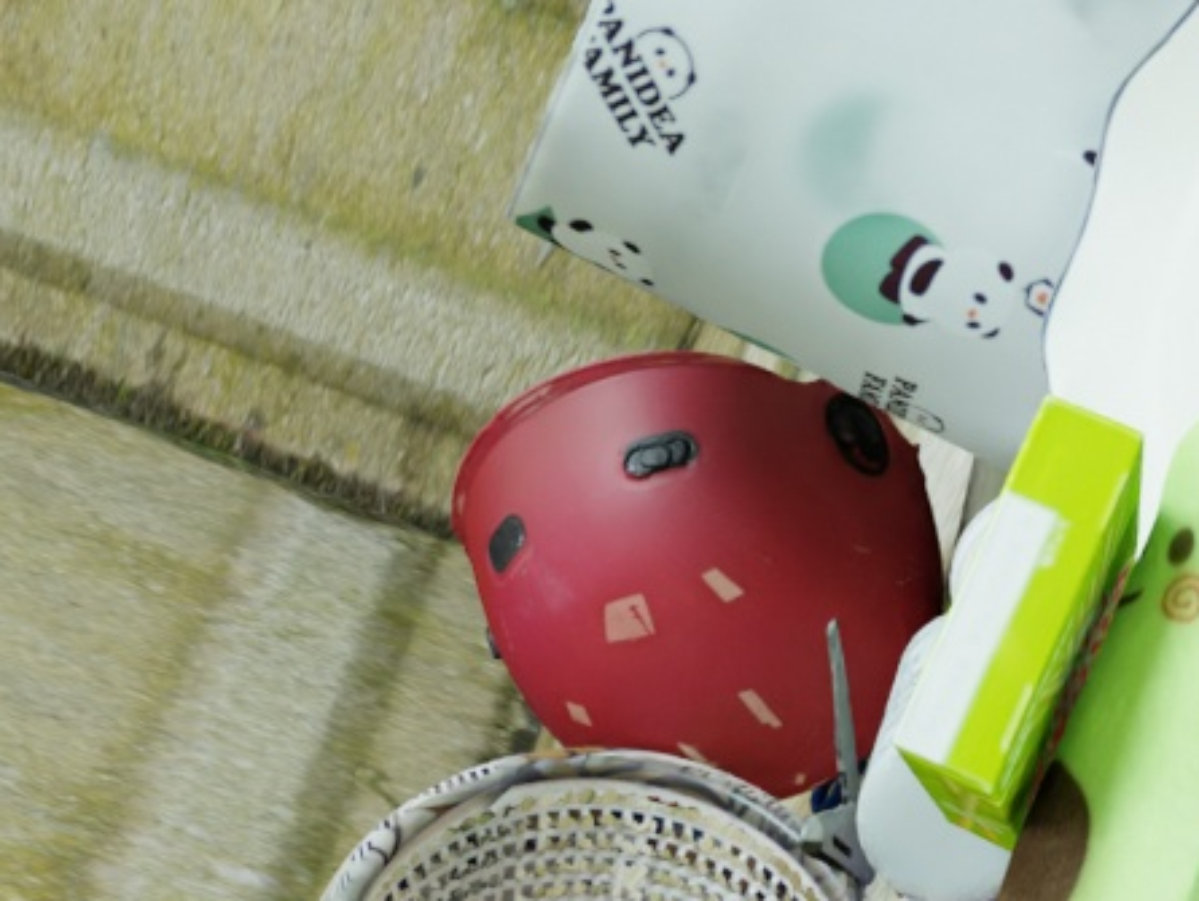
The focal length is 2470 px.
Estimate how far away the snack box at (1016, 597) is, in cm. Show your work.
Edge pixels: (1103, 415), (941, 814)
True size: about 10.4 cm
Apparent size = sqrt((1103 - 941)^2 + (814 - 415)^2) = 431 px
Depth = focal length * true size / apparent size = 2470 * 10.4 / 431 = 59.6 cm
